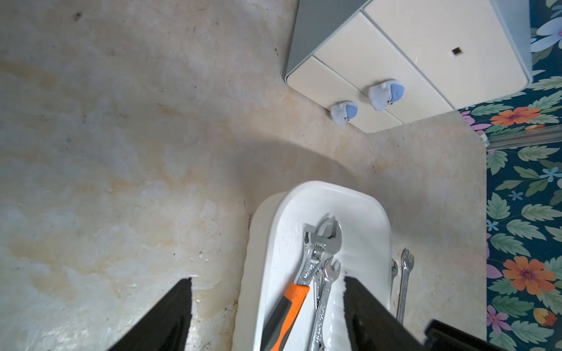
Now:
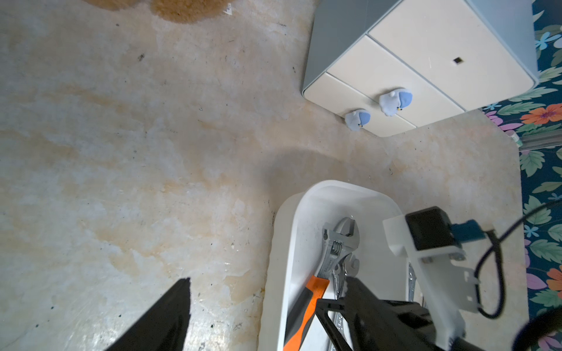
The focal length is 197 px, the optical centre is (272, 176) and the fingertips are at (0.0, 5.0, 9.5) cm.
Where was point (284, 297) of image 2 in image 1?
[259, 308]
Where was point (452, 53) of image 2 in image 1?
[452, 41]
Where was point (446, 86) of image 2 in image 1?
[439, 80]
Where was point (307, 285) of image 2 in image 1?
[286, 294]
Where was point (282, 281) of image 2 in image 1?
[258, 291]
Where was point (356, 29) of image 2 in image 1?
[349, 6]
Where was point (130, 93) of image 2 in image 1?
[60, 63]
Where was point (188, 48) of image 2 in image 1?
[144, 12]
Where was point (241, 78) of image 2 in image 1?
[213, 56]
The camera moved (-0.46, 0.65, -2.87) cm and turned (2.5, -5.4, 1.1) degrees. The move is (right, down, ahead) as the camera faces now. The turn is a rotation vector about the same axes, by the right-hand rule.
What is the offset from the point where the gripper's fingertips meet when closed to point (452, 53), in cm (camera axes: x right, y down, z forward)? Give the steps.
Match in image 1: (452, 41)
Lens distortion: small
With the camera's turn undone = (452, 41) rotated by (-2.5, 5.4, -1.1) degrees = (480, 37)
Shift in x = 480 - 452 = 28 px
Pixels from centre = 480 - 272 = 208 px
Depth = (focal length * move right - pixels from centre * move ahead) / shift = (197 * (-0.46) - 208 * (-2.87)) / 28 = (-90.62 - (-596.96)) / 28 = 506.34 / 28 = 18.1 cm
Right of the camera ~ 16.6 cm
Down from the camera ~ -10.7 cm
From the fingertips = (right, down, depth) - fingertips = (16.6, -10.7, 18.1) - (0.0, 5.0, 9.5) = (16.6, -15.7, 8.6) cm
Between the fingers? no
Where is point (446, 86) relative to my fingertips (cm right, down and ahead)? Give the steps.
Match in image 1: (439, 80)
Lens distortion: small
With the camera's turn undone = (439, 80) rotated by (-2.5, 5.4, -1.1) degrees = (468, 79)
Shift in x = 468 - 446 = 22 px
Pixels from centre = 468 - 272 = 196 px
Depth = (focal length * move right - pixels from centre * move ahead) / shift = (197 * (-0.46) - 196 * (-2.87)) / 22 = (-90.62 - (-562.52)) / 22 = 471.9 / 22 = 21.4 cm
Right of the camera ~ 19.0 cm
Down from the camera ~ -9.3 cm
From the fingertips = (right, down, depth) - fingertips = (19.0, -9.3, 21.4) - (0.0, 5.0, 9.5) = (19.0, -14.3, 11.9) cm
Between the fingers? no
